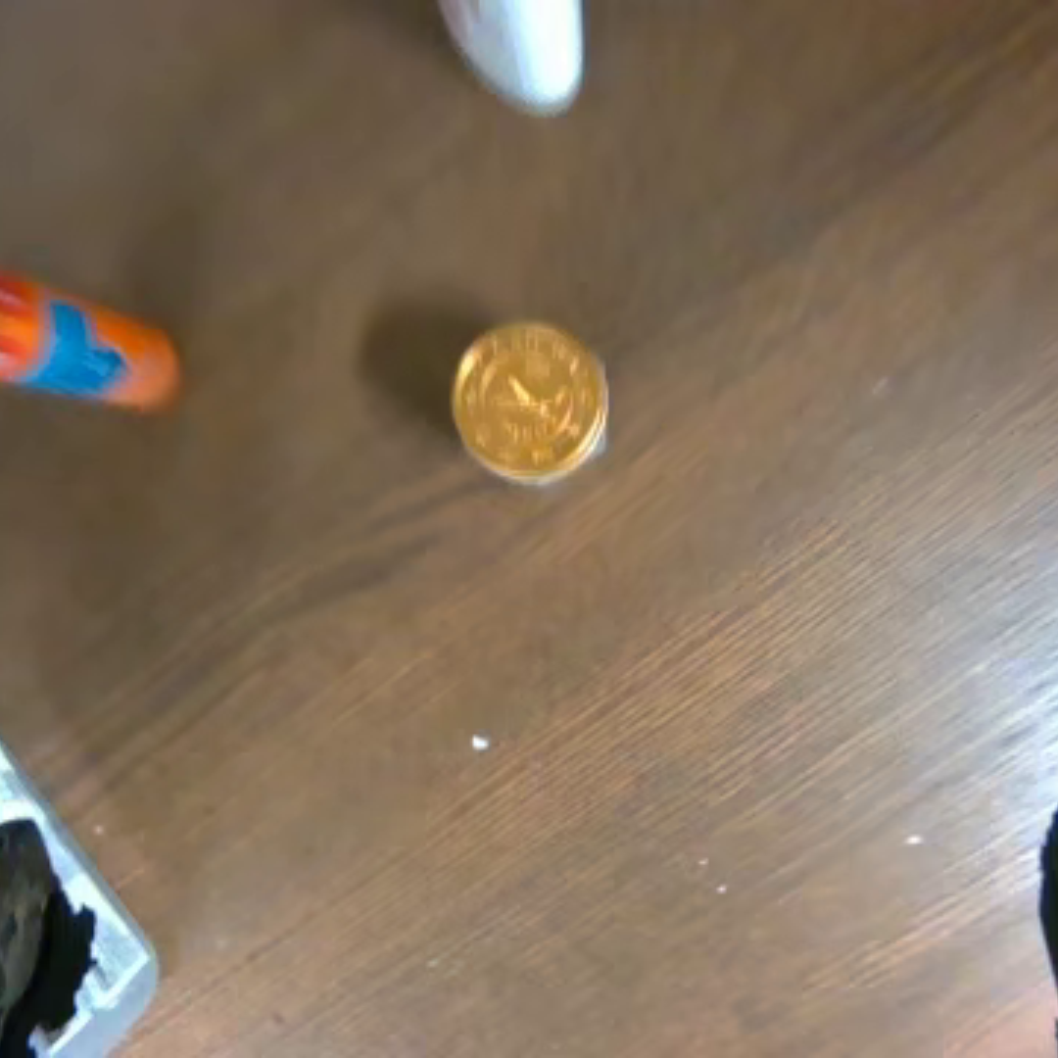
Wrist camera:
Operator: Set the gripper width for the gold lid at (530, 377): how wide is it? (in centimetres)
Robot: 3.9 centimetres.
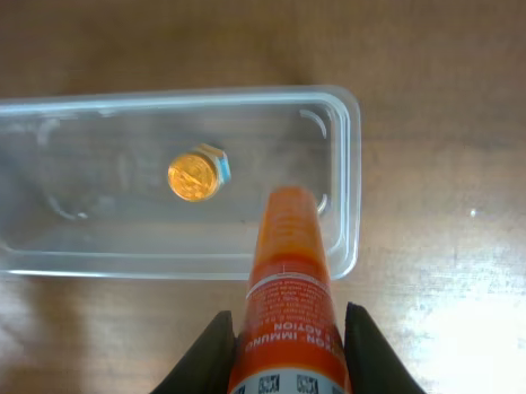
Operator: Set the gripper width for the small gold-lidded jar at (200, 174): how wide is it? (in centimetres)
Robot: 5.5 centimetres.
